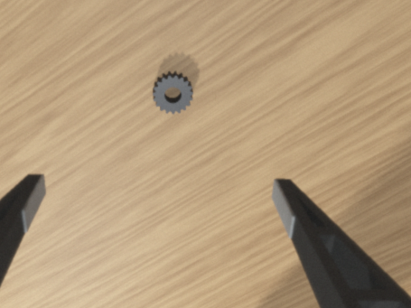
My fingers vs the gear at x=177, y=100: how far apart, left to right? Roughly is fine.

1cm to the right.

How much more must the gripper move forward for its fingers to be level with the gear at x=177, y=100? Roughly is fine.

11cm.

